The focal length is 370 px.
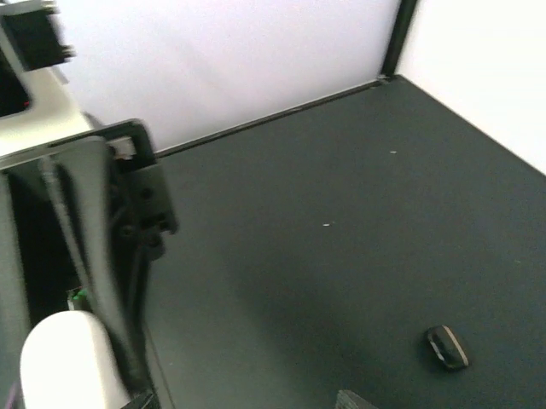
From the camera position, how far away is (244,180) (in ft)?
2.163

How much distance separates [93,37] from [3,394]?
51.7 centimetres

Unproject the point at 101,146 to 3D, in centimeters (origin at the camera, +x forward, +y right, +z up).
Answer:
(14.8, -7.2, 2.4)

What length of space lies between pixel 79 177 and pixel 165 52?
0.571 metres

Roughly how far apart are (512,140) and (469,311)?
0.394 metres

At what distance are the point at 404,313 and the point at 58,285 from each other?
0.465 metres

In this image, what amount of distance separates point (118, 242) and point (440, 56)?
2.780 ft

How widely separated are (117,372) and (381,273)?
0.487 m

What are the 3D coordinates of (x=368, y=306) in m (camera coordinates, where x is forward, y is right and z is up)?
(0.516, 0.128, -0.139)

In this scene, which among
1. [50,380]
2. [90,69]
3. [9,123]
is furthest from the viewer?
[90,69]

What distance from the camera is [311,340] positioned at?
18.93 inches

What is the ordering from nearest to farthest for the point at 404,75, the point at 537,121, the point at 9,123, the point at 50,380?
the point at 50,380 < the point at 9,123 < the point at 537,121 < the point at 404,75

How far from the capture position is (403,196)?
0.649 metres

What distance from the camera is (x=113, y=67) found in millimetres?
604

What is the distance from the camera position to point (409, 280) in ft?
1.784

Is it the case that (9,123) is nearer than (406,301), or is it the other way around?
(9,123)

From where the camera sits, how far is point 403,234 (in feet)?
1.953

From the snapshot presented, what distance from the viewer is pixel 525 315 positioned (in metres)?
0.519

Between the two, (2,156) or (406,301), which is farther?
(406,301)

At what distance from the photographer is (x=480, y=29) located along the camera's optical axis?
2.355ft

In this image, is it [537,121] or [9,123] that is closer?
[9,123]

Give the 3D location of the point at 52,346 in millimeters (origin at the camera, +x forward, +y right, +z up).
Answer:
(105, -67, -43)

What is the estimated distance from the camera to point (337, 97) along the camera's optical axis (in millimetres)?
833
